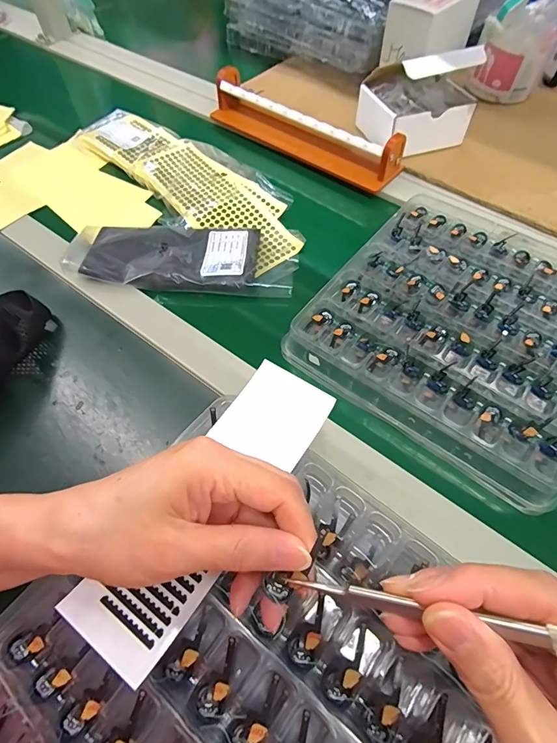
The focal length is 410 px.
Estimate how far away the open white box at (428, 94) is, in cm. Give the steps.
Endpoints: (357, 103), (476, 103)
Physical span ≈ 15.5 cm
Span in the image = 476 - 357 = 119 px
Depth = focal length × physical span / span in the image = 410 × 15.5 / 119 = 53.4 cm
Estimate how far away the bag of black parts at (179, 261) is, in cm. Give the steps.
Endpoints: (65, 252), (297, 266)
Physical span ≈ 26.4 cm
Span in the image = √((297 - 65)² + (266 - 252)²) = 232 px
Depth = focal length × physical span / span in the image = 410 × 26.4 / 232 = 46.7 cm
